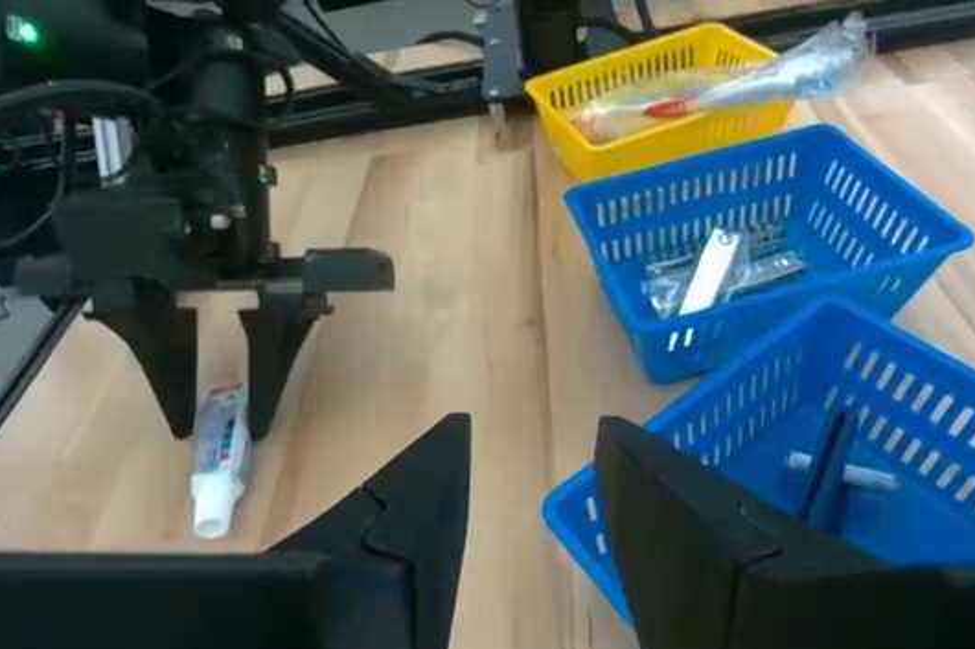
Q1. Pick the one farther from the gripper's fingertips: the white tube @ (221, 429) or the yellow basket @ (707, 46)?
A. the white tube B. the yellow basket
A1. B

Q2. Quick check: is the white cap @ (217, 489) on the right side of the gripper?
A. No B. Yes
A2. A

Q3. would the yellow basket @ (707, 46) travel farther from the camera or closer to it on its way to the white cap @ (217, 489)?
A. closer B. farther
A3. A

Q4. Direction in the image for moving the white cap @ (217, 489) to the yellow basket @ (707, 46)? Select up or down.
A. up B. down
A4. A

